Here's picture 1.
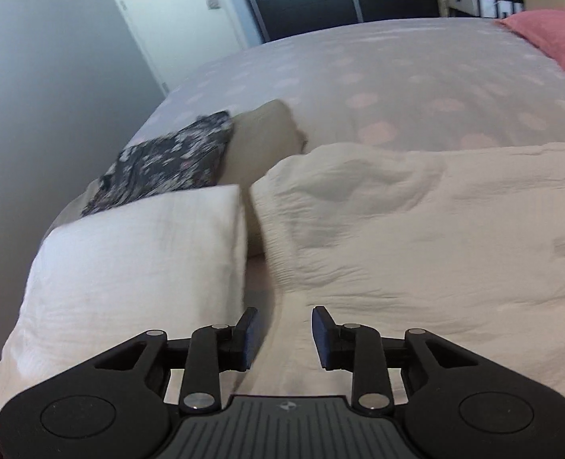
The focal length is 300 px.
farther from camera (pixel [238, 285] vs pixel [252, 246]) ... pixel [252, 246]
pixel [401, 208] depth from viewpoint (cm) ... 33.4
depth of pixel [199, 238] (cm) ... 24.2
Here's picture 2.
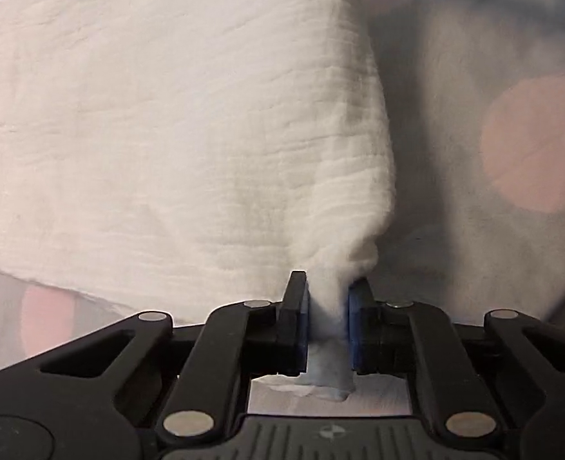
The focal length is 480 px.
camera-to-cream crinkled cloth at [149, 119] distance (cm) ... 25.8
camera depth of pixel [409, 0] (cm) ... 24.6
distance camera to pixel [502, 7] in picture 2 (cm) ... 22.3
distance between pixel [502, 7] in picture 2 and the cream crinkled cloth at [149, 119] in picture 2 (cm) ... 20.8
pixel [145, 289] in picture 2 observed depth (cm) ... 25.2
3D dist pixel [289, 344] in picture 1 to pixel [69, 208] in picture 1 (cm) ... 49.7
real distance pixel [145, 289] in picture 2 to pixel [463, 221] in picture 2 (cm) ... 16.7
